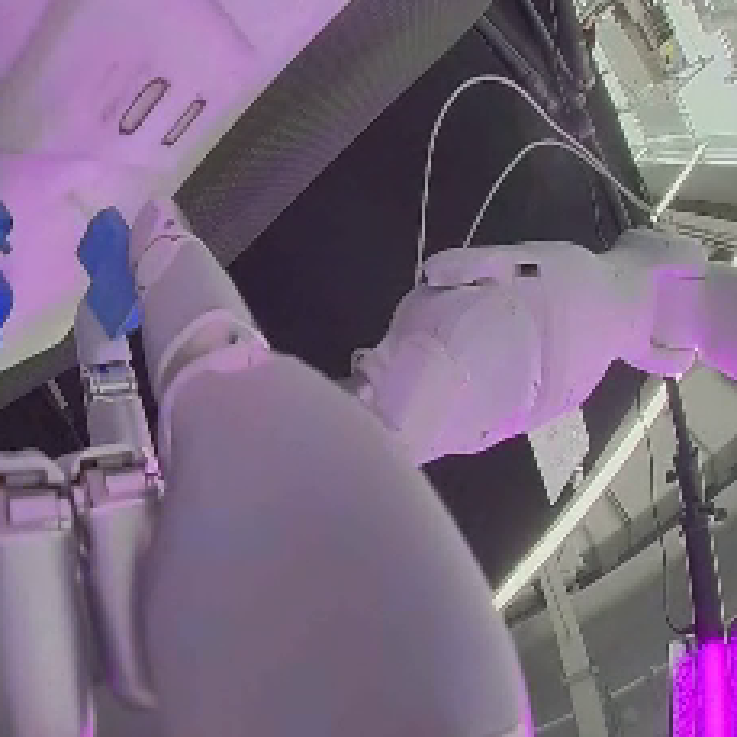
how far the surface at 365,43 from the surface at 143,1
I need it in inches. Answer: Approx. 9.6 inches
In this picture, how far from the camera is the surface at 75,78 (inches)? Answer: Approx. 3.8 inches
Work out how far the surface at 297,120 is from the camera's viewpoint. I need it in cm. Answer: Approx. 35.1 centimeters
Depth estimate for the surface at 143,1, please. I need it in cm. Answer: Approx. 10.0 centimeters
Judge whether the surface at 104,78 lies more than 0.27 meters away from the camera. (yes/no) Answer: No
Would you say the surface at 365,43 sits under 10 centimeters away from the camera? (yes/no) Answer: No
